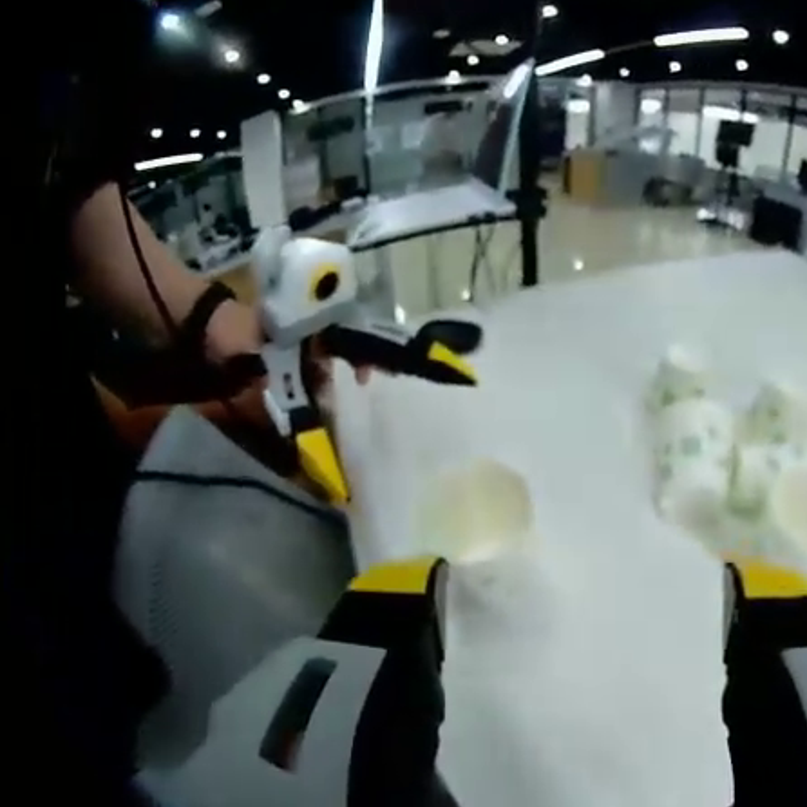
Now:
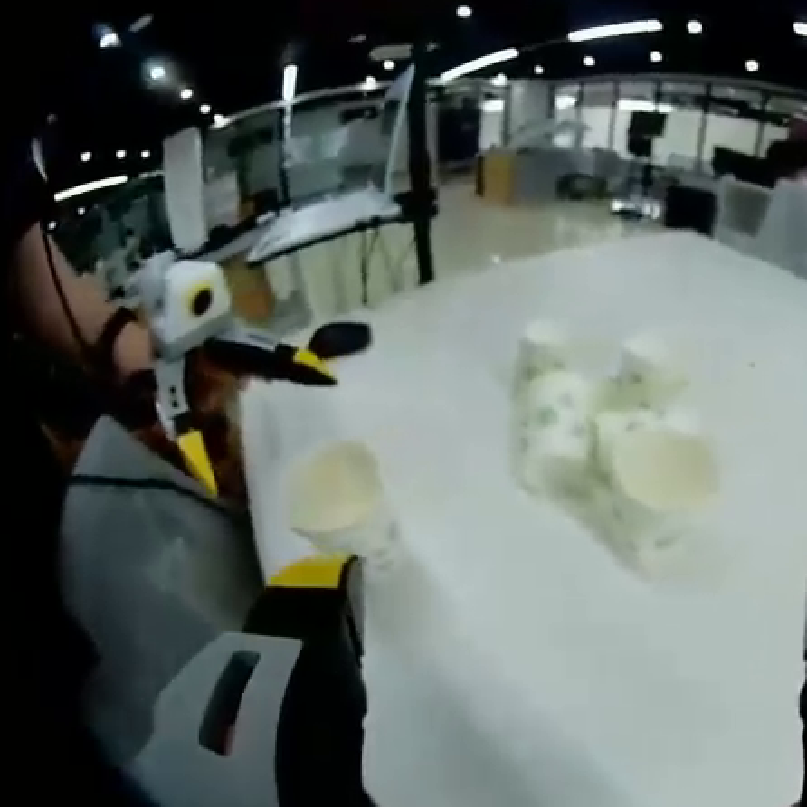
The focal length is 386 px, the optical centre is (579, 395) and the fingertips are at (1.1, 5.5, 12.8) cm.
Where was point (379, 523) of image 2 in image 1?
[527, 552]
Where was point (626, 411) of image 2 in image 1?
[762, 445]
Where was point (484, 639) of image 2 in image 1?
[616, 671]
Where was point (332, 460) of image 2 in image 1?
[478, 478]
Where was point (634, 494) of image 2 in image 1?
[789, 537]
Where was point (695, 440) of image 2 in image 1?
out of view
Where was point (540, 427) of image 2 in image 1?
[684, 456]
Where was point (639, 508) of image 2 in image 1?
[792, 550]
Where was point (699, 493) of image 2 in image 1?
out of view
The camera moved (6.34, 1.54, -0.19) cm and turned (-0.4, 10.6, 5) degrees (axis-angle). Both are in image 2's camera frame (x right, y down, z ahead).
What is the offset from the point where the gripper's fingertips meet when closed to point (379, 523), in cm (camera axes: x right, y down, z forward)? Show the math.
Match in image 1: (527, 552)
Lens distortion: too large to triangulate
Depth by eye ≈ 20.4 cm
Right of the camera ≈ -12.3 cm
Down from the camera ≈ 7.9 cm
Offset = (right, down, depth) - fingertips = (-12.3, 7.9, 20.4) - (1.1, 5.5, 12.8) = (-13.4, 2.4, 7.6) cm
Between the fingers? no
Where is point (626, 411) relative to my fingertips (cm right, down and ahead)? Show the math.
Match in image 1: (762, 445)
Lens distortion: too large to triangulate
Depth by eye ≈ 31.4 cm
Right of the camera = (x - centre x) * depth / focal length = (626 - 579) * 31.4 / 386 = 3.8 cm
Down from the camera = (y - centre y) * depth / focal length = (411 - 395) * 31.4 / 386 = 1.3 cm
Offset = (right, down, depth) - fingertips = (3.8, 1.3, 31.4) - (1.1, 5.5, 12.8) = (2.7, -4.2, 18.6) cm
Between the fingers? no
